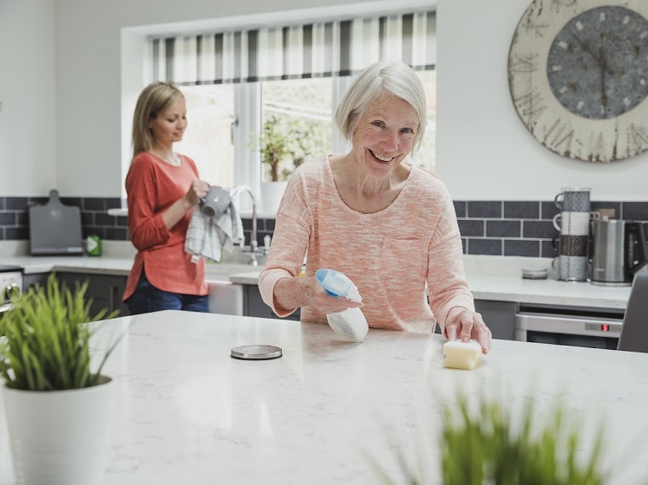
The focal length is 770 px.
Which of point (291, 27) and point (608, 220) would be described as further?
point (291, 27)

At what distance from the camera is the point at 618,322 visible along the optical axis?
269cm

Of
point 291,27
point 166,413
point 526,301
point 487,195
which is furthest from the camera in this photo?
point 291,27

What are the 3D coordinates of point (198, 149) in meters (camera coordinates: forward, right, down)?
(4.64, -0.76, -0.56)

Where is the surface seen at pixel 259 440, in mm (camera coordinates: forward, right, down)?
(960, -80, 248)

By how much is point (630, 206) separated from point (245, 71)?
2227mm

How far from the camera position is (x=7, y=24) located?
4.51m

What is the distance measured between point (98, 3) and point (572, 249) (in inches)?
123

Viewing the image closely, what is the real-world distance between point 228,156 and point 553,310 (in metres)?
2.33

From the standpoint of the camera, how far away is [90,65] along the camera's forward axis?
15.3 ft

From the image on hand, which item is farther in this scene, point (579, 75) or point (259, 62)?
point (259, 62)

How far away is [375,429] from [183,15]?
3738 mm

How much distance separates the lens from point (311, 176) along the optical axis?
192 centimetres

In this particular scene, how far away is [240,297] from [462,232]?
1089 millimetres

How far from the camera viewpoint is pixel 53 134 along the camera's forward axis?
189 inches

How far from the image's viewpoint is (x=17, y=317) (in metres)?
0.75

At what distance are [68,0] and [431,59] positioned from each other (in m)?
2.35

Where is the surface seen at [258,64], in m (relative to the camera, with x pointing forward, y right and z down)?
(4.30, -0.37, -1.00)

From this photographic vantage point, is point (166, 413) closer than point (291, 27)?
Yes

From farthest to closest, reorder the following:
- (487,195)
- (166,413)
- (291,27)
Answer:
1. (291,27)
2. (487,195)
3. (166,413)

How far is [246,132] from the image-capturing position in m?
4.43

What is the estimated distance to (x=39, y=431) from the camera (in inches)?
28.4

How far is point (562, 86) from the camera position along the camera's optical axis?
3.32m
